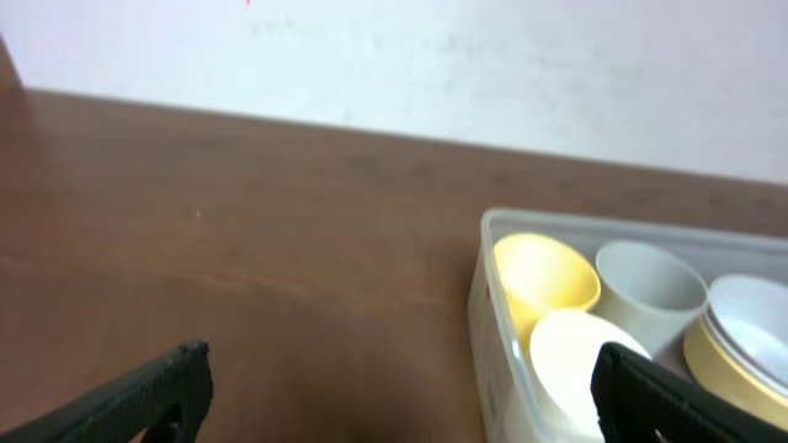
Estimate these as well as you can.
gripper advance to level with the yellow cup at (548, 275): 0.192 metres
shift to point the gripper at the yellow bowl at (723, 377): 0.240 metres to the right, then 0.155 metres down
viewer distance to the yellow bowl at (723, 377): 0.291 metres
the yellow cup at (548, 275) left or right of hand: Right
